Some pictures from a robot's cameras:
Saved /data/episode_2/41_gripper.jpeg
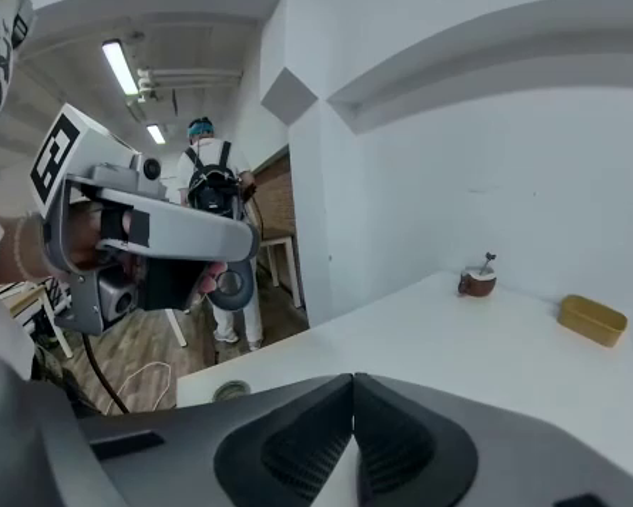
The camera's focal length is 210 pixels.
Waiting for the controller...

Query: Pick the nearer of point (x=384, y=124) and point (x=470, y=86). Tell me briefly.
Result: It's point (x=470, y=86).
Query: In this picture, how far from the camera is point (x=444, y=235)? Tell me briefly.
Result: It's about 67.9 cm away.
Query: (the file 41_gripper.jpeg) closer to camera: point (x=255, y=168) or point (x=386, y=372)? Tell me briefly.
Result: Point (x=386, y=372) is closer.
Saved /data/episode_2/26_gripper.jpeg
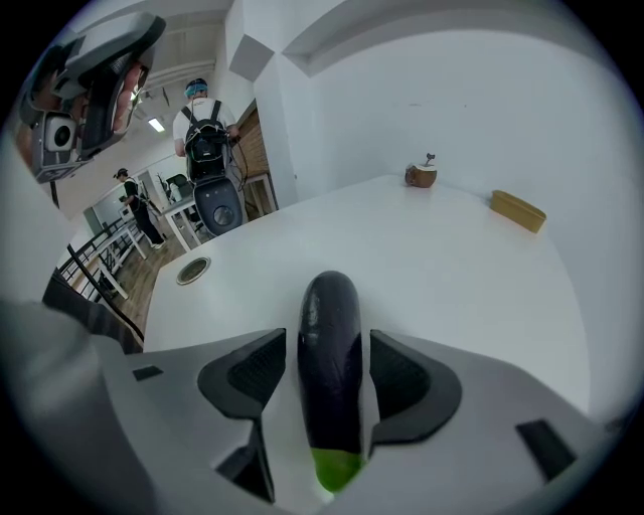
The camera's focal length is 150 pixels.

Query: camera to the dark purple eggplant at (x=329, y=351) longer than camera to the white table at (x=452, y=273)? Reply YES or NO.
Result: NO
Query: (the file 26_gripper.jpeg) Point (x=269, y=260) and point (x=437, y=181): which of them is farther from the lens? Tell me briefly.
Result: Farther: point (x=437, y=181)
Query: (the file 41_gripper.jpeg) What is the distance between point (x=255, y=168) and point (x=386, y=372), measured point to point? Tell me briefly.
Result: About 255.3 cm.
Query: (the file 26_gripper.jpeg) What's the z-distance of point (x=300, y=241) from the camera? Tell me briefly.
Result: Roughly 24.3 cm from the viewpoint.
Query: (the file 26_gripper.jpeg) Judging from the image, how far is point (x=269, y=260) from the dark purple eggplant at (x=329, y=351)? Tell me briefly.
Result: About 16.1 cm apart.
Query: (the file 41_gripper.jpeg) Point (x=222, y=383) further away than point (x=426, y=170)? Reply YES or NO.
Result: NO
